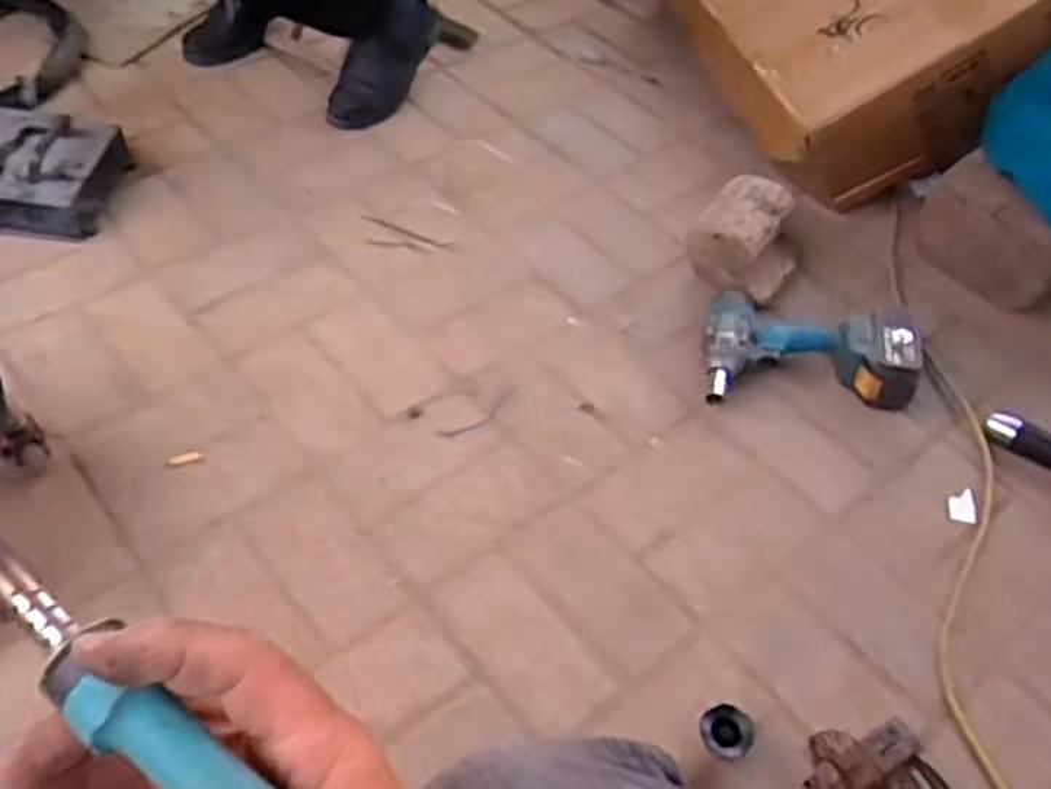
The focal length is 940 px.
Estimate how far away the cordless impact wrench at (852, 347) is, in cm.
108.4
